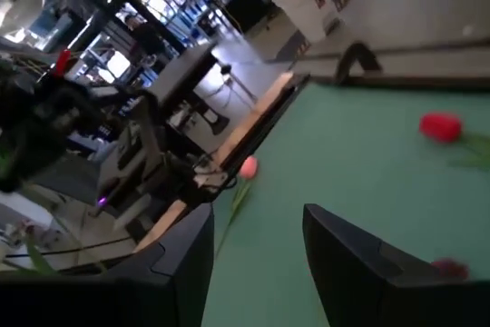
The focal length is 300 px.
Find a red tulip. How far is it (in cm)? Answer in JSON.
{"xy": [441, 125], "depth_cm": 34.9}
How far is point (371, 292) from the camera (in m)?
0.06
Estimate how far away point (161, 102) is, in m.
1.06
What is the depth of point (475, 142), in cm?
33.0
